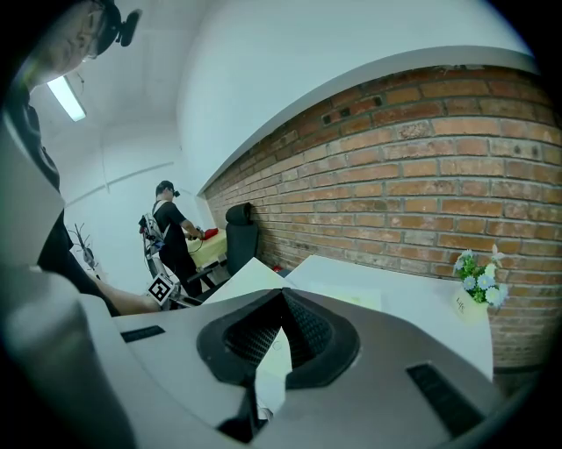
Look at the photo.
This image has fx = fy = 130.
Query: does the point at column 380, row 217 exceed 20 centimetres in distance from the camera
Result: yes
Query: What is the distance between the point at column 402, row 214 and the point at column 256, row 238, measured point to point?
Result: 81.6 centimetres
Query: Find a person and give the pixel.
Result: column 171, row 238
